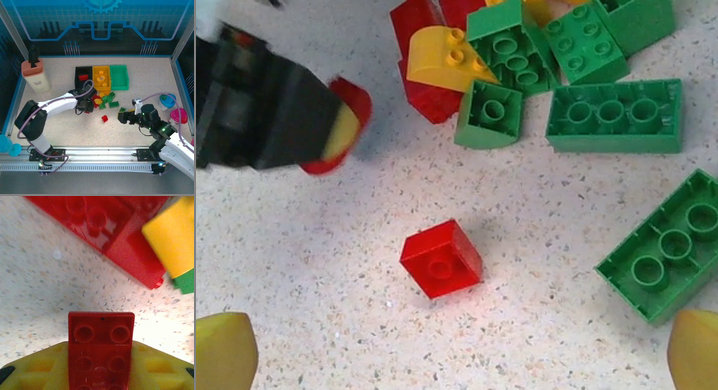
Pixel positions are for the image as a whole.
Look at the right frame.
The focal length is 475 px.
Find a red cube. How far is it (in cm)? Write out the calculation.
Pixel: (441, 258)
Edges: (409, 274), (474, 248)
Apparent size = √((474 − 409)² + (274 − 248)²) = 70 px
Real size ≈ 3.7 cm
Distance from the camera = focal length × real size ÷ apparent size = 475 × 3.7 ÷ 70 = 25.1 cm
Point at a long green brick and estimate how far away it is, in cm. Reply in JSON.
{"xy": [678, 245], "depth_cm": 20.6}
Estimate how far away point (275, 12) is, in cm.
50.7
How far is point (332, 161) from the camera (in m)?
0.293
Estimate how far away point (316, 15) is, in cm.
46.1
